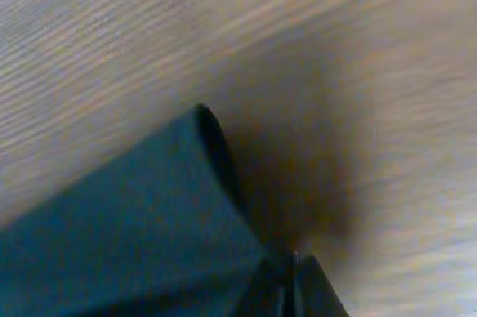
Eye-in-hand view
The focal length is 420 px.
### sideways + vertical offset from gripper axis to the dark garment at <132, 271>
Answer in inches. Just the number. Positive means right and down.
(-2.0, 1.2)

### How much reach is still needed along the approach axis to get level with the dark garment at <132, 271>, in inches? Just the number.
1.3

